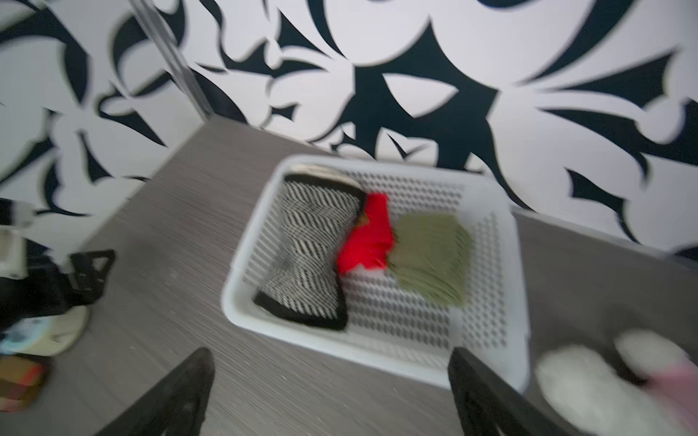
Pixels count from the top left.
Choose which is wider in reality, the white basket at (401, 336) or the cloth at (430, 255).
the white basket

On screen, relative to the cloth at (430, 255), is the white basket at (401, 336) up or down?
down

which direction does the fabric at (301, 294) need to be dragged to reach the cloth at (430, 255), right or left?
right

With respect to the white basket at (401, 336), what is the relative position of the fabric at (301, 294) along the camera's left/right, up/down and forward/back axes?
5.4 inches left / 2.7 inches up / 1.5 inches back

